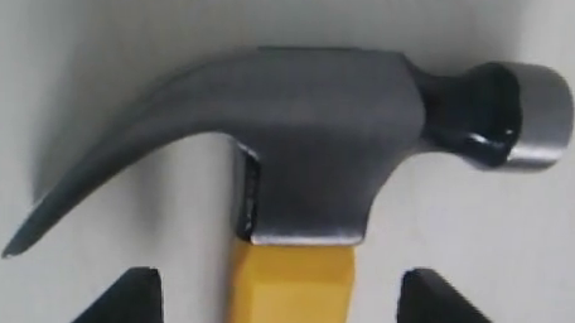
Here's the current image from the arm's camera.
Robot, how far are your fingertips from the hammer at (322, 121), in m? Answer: 0.038
